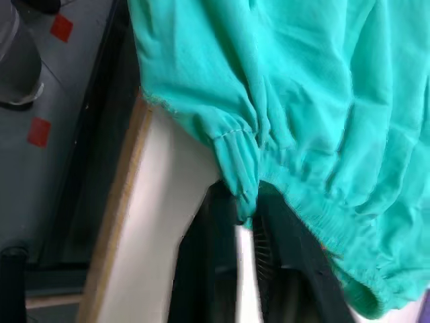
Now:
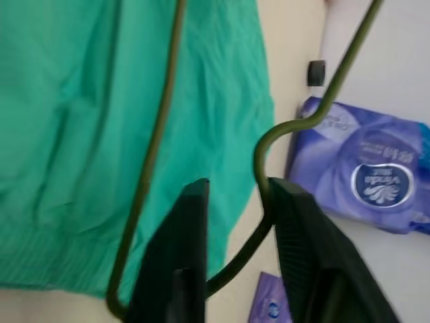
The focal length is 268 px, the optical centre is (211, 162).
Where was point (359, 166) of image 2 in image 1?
out of view
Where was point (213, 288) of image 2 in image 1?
on the gripper
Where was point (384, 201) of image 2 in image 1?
out of view
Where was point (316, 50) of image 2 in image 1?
out of view
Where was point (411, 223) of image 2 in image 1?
out of view
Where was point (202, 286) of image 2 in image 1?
on the gripper
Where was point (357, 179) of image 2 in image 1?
out of view
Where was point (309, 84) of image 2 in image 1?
out of view
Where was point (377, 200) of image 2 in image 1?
out of view
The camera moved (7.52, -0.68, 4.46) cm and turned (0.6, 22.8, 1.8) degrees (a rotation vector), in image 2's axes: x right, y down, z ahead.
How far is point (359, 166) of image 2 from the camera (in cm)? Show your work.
In image 1: out of view, so can't triangulate
Depth ≈ 57.3 cm
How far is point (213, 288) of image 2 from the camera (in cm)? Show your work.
In image 1: it moves with the camera, so can't triangulate
Depth ≈ 9.0 cm
